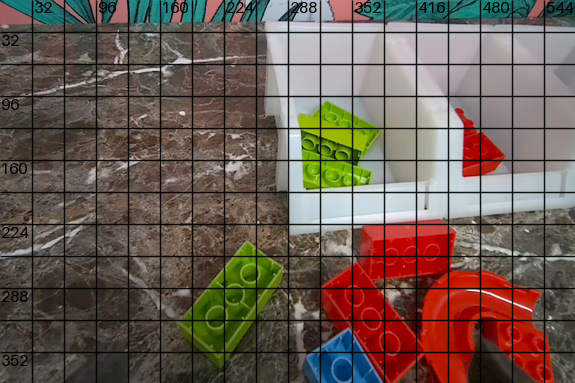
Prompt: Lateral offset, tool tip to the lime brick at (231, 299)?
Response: For the lime brick at (231, 299): 1.5 inches left.

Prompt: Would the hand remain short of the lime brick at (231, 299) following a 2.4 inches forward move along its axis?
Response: Yes.

